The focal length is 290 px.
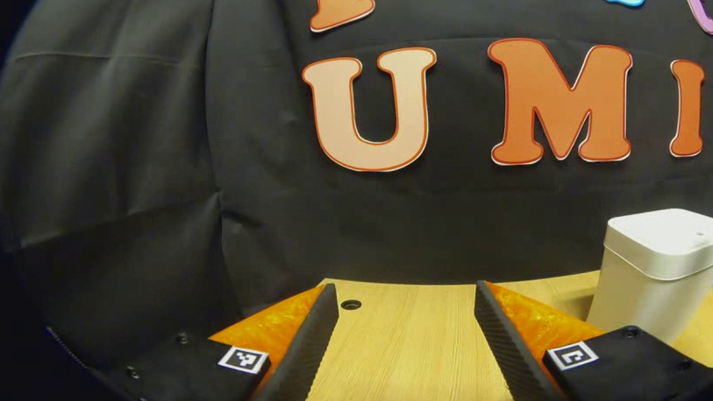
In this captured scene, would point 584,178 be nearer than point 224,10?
Yes

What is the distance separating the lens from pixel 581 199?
514 mm

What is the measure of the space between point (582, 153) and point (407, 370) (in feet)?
2.047

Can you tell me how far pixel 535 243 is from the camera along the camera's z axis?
588 millimetres

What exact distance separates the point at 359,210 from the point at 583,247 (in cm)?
59.7

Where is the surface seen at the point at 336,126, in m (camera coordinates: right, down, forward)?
(-0.054, -0.205, 0.676)

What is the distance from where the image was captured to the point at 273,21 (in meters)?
0.688

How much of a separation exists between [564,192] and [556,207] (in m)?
0.046

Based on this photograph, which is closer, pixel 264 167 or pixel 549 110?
pixel 549 110

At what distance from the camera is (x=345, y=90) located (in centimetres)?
65.0

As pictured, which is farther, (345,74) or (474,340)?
(345,74)

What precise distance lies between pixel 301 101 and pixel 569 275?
914 millimetres

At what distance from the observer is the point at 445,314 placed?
545 mm

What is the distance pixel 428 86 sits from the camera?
1.898 feet

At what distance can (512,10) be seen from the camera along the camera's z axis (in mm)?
451

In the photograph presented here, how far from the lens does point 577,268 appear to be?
1.833 ft

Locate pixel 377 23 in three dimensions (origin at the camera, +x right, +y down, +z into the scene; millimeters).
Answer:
(35, -513, 589)

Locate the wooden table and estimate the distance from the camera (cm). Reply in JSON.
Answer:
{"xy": [404, 361], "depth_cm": 41.7}

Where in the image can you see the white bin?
(663, 274)
